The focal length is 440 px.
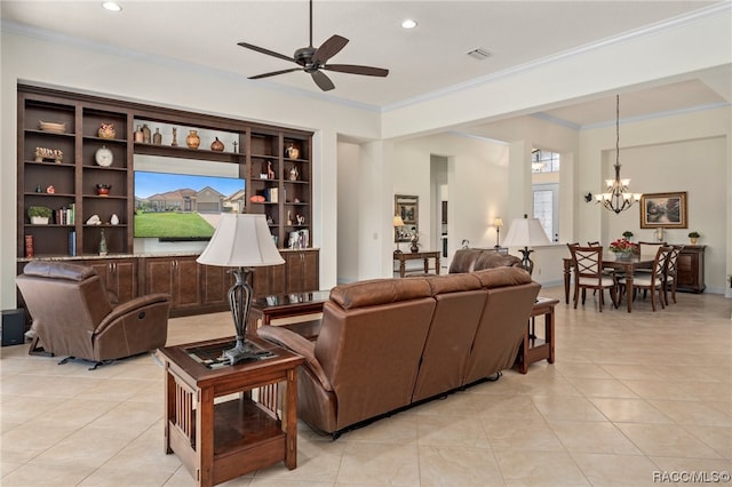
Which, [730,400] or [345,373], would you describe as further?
[730,400]

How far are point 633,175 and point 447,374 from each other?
870 centimetres

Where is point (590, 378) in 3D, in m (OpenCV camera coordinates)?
(1.85, 1.12, 3.63)

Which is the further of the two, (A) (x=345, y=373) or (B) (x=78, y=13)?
(B) (x=78, y=13)

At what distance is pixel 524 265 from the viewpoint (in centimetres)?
440

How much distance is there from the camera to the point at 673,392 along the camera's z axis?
333 cm

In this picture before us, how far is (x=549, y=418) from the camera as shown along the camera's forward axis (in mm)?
2850

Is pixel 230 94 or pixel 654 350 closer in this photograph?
pixel 654 350

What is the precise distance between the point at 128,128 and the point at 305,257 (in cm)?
302

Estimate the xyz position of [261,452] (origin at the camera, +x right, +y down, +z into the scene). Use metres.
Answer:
(-0.52, 1.03, 2.17)

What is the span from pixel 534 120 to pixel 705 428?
23.8ft

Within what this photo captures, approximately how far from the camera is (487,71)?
5.91m

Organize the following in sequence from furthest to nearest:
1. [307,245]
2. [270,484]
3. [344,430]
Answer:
[307,245], [344,430], [270,484]

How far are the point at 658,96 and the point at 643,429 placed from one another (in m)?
6.97

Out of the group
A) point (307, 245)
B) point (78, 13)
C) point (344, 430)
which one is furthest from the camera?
point (307, 245)

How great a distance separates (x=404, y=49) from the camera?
525 centimetres

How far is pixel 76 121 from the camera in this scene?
17.1 feet

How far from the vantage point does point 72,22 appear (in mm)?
4570

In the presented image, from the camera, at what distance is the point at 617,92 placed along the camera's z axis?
4996 mm

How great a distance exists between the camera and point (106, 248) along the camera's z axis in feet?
18.4

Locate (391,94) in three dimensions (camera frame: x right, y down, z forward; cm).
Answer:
(41, -236, 696)

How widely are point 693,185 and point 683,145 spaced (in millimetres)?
829

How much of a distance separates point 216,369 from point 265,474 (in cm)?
61
